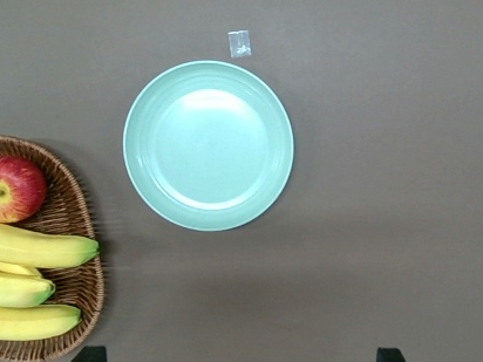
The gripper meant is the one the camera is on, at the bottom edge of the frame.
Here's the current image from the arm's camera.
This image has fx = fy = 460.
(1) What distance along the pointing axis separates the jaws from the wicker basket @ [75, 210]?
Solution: 37 cm
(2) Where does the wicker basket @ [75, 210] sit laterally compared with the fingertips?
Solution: left 22 cm
